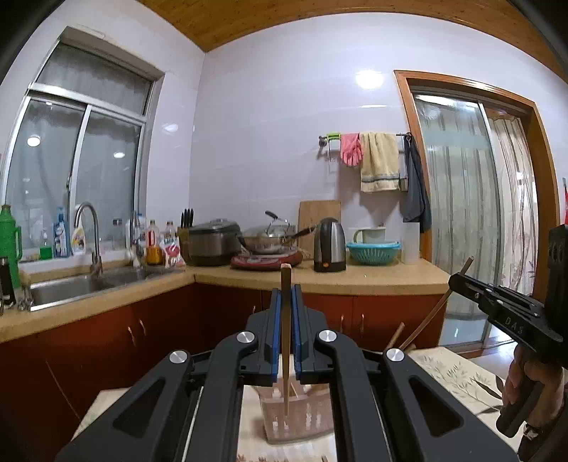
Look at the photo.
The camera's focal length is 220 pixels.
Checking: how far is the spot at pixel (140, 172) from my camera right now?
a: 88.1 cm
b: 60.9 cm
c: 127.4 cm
c
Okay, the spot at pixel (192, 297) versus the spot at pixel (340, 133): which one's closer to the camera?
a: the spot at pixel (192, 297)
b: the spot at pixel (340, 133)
a
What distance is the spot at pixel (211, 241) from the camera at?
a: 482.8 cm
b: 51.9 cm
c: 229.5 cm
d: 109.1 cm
d
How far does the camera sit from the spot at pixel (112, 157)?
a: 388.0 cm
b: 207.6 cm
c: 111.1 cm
c
